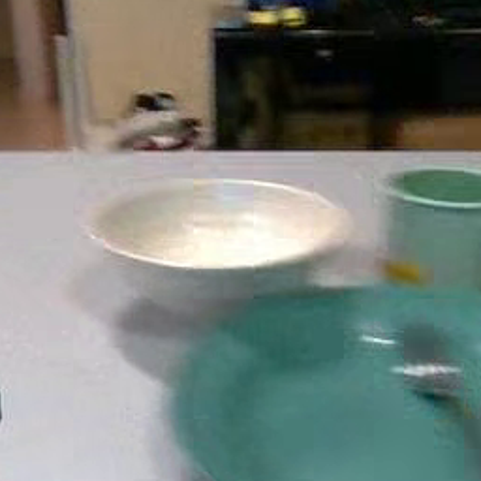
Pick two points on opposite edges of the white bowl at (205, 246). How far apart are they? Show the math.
Physical size ≈ 13.7 cm
Endpoints: (104, 246), (337, 246)
Size in pixels = 337 - 104 = 233 px
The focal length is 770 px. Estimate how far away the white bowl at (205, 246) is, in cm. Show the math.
Depth = focal length × physical size / size in pixels = 770 × 13.7 / 233 = 45.3 cm
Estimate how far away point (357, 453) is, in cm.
33.5
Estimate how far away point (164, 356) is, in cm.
42.0
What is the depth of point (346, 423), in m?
0.35
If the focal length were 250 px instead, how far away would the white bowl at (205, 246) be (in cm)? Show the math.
Depth = focal length × physical size / size in pixels = 250 × 13.7 / 233 = 14.7 cm
